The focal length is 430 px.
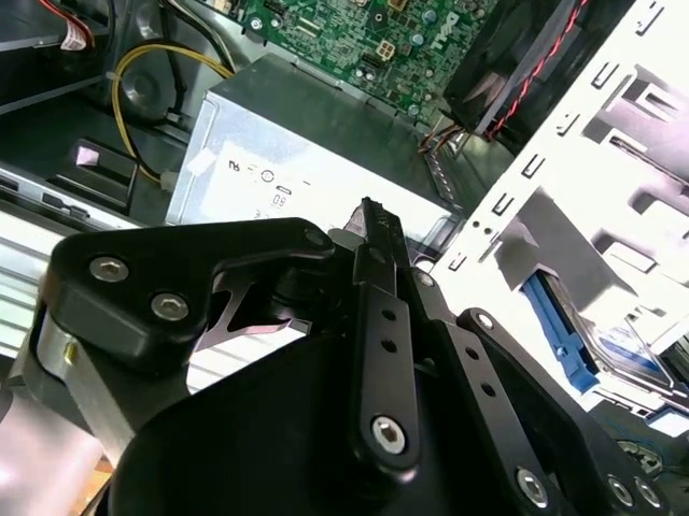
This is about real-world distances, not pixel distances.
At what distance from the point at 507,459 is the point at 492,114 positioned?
0.163 metres

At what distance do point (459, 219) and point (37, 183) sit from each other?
0.705 feet

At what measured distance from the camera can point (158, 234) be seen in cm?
8.9

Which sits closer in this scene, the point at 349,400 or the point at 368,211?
the point at 349,400

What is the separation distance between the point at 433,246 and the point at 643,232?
0.897 ft

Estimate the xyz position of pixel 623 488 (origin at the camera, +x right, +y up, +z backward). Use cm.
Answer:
(5.1, -4.3, -7.7)

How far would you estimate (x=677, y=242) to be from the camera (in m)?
0.388

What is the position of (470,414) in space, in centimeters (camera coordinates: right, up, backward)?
(2.3, -2.8, -7.6)

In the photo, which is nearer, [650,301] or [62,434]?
[62,434]

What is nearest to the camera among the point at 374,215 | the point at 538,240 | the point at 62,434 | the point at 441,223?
the point at 374,215

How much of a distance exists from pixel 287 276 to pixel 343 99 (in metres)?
0.241

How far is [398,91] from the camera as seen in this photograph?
32.3cm

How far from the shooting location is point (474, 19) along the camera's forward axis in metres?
0.294

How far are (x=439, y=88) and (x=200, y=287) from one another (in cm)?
29.1

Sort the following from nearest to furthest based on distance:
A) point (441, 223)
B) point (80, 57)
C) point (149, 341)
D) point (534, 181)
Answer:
1. point (149, 341)
2. point (534, 181)
3. point (441, 223)
4. point (80, 57)

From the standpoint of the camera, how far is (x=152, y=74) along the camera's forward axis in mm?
330

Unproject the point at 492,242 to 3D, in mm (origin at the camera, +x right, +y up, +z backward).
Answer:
(75, 7, -213)

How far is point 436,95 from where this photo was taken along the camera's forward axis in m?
0.322

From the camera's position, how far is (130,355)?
7.0 centimetres

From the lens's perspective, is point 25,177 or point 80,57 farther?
point 80,57

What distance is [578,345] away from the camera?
11.76 inches

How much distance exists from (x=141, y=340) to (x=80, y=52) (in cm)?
28.9

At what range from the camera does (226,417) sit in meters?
0.064
